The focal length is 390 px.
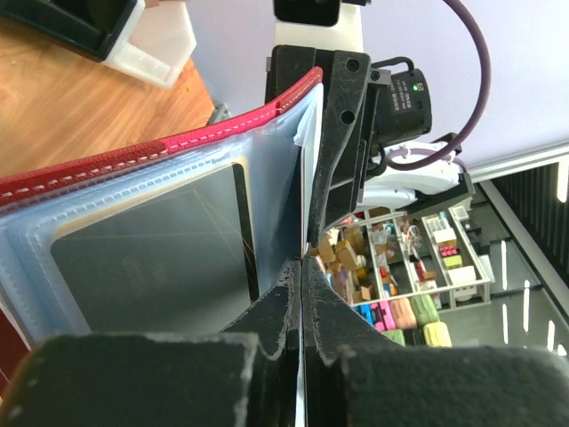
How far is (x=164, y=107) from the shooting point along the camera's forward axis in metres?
0.524

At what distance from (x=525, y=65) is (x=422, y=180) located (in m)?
0.378

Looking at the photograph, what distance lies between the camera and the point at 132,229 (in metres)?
0.111

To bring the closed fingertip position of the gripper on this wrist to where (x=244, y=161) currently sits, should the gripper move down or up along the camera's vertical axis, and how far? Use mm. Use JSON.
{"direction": "up", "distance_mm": 36}

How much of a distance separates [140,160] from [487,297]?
4873 millimetres

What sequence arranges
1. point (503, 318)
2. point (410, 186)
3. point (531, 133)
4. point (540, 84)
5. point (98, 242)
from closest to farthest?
1. point (98, 242)
2. point (410, 186)
3. point (540, 84)
4. point (531, 133)
5. point (503, 318)

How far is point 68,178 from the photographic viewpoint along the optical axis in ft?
0.316

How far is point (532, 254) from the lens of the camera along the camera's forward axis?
4247mm

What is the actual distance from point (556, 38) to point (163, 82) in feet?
2.120

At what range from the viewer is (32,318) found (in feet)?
0.340

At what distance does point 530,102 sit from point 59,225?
83.1 centimetres

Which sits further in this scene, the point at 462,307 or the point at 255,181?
the point at 462,307

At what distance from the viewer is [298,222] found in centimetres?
15.0

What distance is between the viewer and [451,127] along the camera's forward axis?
0.764 metres

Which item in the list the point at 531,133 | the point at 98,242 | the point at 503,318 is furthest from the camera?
the point at 503,318

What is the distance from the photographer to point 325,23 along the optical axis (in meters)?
0.234

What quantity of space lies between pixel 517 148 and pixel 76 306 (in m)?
0.870

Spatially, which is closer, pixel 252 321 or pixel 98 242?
pixel 252 321

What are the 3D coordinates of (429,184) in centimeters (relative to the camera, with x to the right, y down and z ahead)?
(19.4, -3.9, 50.2)

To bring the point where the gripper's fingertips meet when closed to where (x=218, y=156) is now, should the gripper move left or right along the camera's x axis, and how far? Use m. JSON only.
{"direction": "left", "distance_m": 0.027}

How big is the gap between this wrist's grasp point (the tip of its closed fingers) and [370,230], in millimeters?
5112

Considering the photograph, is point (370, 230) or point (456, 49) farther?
point (370, 230)

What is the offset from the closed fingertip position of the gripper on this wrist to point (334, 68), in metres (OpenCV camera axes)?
(0.022, -0.102, 0.071)

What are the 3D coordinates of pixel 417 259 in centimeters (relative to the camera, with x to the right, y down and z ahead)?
(163.0, 56.1, 461.9)

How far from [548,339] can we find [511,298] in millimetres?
550

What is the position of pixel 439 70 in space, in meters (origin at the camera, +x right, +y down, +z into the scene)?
(0.285, -0.262, 0.690)

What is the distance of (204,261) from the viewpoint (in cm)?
13.0
